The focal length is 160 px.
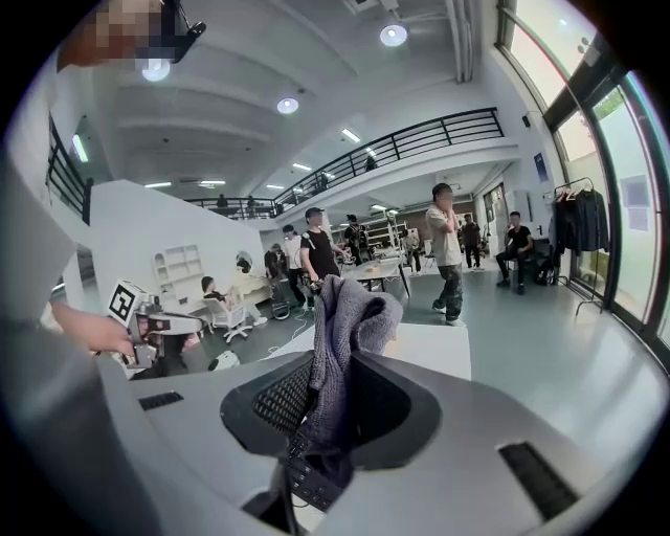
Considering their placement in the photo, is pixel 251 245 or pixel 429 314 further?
pixel 251 245

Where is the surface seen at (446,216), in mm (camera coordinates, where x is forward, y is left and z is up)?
(1330, -1098, 549)

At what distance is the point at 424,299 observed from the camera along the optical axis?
2.45 metres

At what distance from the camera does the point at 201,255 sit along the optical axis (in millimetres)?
2664

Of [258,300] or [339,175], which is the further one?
[339,175]

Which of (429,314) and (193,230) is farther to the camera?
(193,230)

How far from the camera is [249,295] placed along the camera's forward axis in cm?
345.8

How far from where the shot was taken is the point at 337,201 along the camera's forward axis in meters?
4.28

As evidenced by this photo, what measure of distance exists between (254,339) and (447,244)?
2.85 meters

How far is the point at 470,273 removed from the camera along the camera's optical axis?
309.9cm

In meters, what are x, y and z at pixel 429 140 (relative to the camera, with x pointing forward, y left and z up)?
(2.720, -2.191, 3.054)

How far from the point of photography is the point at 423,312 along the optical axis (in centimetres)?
207.0

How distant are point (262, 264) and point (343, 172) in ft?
11.57

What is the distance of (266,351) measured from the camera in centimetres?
187.6

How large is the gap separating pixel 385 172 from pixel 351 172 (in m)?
1.15

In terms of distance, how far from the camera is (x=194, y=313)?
230.5 centimetres

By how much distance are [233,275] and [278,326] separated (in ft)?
5.72

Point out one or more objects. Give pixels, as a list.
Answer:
- cloth (350, 313)
